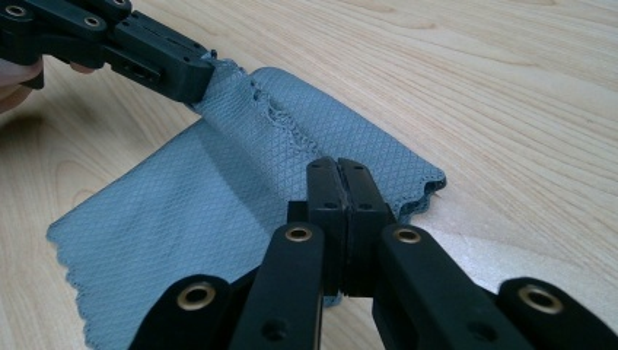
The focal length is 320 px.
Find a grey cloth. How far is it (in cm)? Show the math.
Position in the image: (182, 220)
Edge pixels: (59, 252), (358, 116)
Apparent size = sqrt((358 - 59)^2 + (252 - 116)^2) = 328 px
Actual size ≈ 15.2 cm
Depth = focal length * actual size / apparent size = 320 * 15.2 / 328 = 14.8 cm
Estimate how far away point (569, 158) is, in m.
0.140
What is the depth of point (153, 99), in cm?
20.1
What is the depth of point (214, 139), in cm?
16.3
